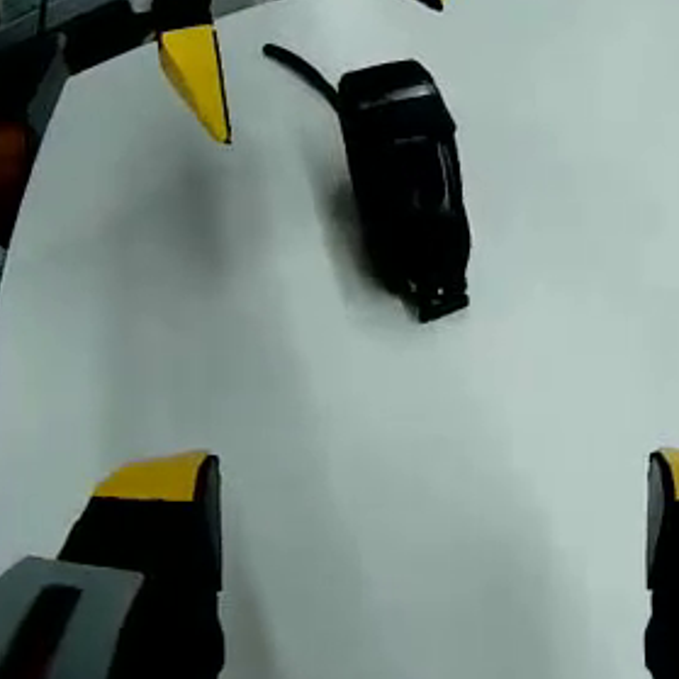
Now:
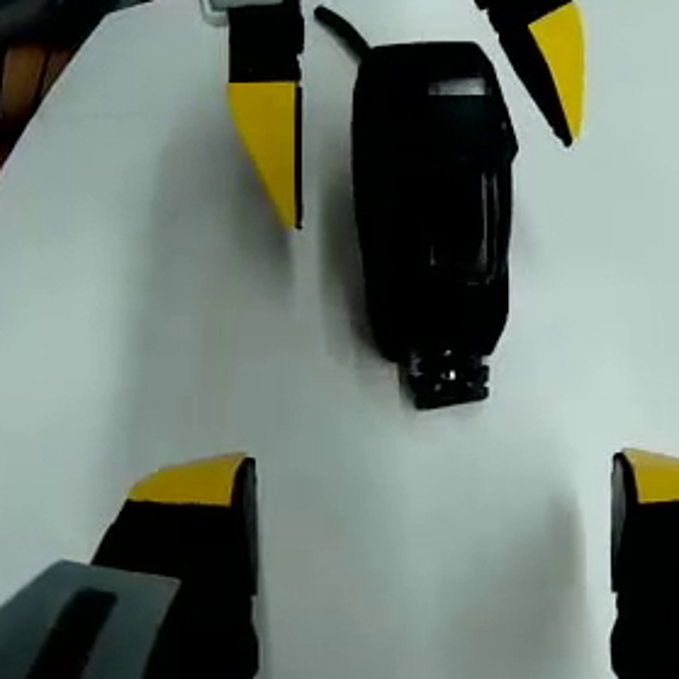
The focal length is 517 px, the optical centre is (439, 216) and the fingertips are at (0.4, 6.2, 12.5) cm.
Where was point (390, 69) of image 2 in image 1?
[351, 90]
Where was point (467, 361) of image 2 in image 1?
[450, 279]
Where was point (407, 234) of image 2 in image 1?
[393, 196]
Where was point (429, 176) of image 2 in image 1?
[400, 154]
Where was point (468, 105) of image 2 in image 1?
[417, 103]
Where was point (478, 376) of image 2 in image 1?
[459, 287]
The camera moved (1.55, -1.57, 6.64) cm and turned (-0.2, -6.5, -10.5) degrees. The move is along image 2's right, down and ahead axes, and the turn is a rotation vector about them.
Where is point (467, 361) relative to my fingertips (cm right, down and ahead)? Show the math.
Match in image 1: (450, 279)
Lens distortion: small
Corrected for the turn = (450, 279) rotated by (0.2, 6.5, 10.5) degrees = (497, 284)
Parallax in y = 284 − 361 = -77 px
Pixels from centre = 284 − 216 = 68 px
Depth = (focal length × move down − pixels from centre × move ahead) / parallax = (517 × (-1.57) − 68 × 6.64) / (-77) = (-811.69 − 451.52) / (-77) = -1263.21 / (-77) = 16.4 cm
Right of the camera = (x − centre x) × depth / focal length = (467 − 439) × 16.4 / 517 = 0.9 cm
Down from the camera = (y − centre y) × depth / focal length = (361 − 216) × 16.4 / 517 = 4.6 cm
From the fingertips = (right, down, depth) − fingertips = (0.9, 4.6, 16.4) − (0.4, 6.2, 12.5) = (0.5, -1.6, 3.9) cm
Would closing now pinch that exact spot? no
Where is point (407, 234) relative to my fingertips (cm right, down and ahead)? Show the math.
Match in image 1: (393, 196)
Lens distortion: small
Corrected for the turn = (393, 196) rotated by (0.2, 6.5, 10.5) degrees = (456, 192)
Parallax in x = 456 − 407 = 49 px
Pixels from centre = 456 − 439 = 17 px
Depth = (focal length × move right − pixels from centre × move ahead) / parallax = (517 × 1.55 − 17 × 6.64) / 49 = (801.35 − 112.88) / 49 = 688.47 / 49 = 14.1 cm
Right of the camera = (x − centre x) × depth / focal length = (407 − 439) × 14.1 / 517 = -0.9 cm
Down from the camera = (y − centre y) × depth / focal length = (234 − 216) × 14.1 / 517 = 0.5 cm
From the fingertips = (right, down, depth) − fingertips = (-0.9, 0.5, 14.1) − (0.4, 6.2, 12.5) = (-1.3, -5.7, 1.6) cm
Would closing now pinch that exact spot? no
